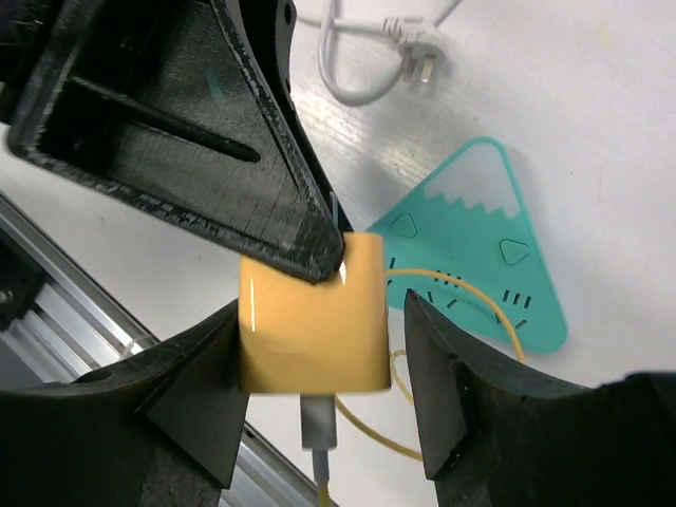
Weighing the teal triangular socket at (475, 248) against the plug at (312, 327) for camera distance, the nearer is the plug.
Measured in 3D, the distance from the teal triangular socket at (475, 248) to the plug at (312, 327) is 16.5 cm.
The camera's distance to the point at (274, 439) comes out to 31.5 cm.
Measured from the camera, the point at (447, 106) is 29.4 cm away.
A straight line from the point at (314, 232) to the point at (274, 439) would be 26.0 cm long.
